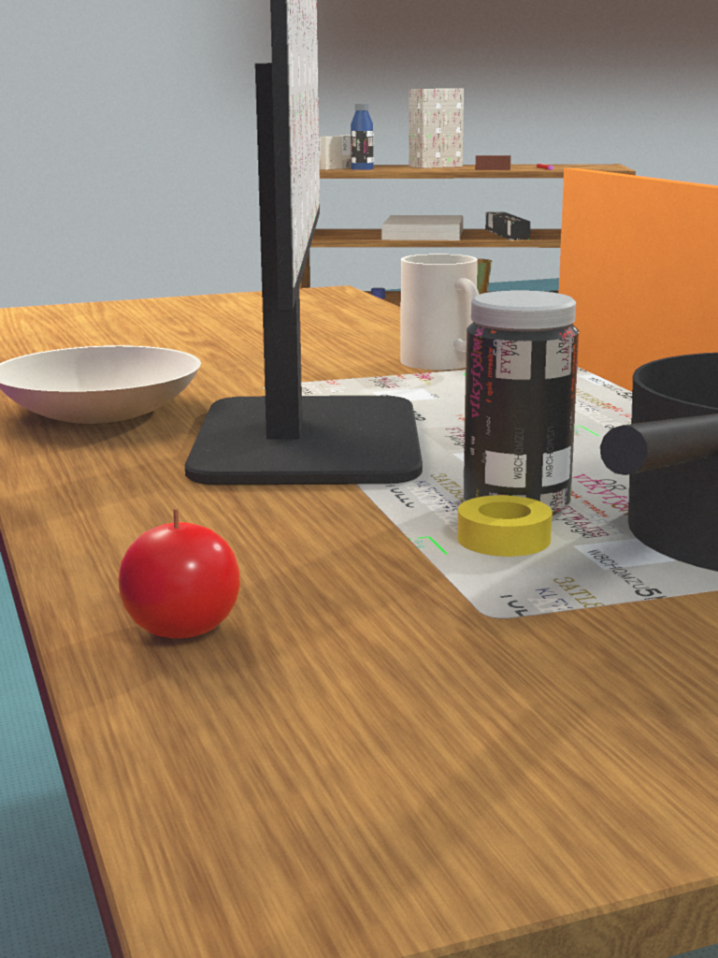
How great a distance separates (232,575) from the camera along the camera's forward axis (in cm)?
62.5

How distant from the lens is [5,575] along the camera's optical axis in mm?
2429

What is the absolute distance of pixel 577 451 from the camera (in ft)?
3.104

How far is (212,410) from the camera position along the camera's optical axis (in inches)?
40.59

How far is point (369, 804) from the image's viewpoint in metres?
0.490

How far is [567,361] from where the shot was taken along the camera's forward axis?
0.774 metres

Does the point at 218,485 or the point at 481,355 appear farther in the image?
the point at 218,485

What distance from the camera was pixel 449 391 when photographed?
1128 mm

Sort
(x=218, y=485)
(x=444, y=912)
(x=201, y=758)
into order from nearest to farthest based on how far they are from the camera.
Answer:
(x=444, y=912)
(x=201, y=758)
(x=218, y=485)

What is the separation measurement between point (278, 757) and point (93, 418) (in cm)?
54.4

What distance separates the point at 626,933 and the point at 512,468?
38.7 cm

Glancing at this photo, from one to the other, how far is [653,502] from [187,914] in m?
0.414

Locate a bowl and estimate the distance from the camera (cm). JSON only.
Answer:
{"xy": [97, 376], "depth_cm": 112.7}

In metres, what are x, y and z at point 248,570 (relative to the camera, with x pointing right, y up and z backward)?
(-0.064, -0.053, -0.724)

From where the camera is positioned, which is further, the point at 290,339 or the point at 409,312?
the point at 409,312

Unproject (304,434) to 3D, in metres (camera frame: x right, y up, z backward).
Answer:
(-0.042, 0.034, -0.959)

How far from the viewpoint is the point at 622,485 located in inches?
34.16

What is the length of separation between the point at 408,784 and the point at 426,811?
21 mm
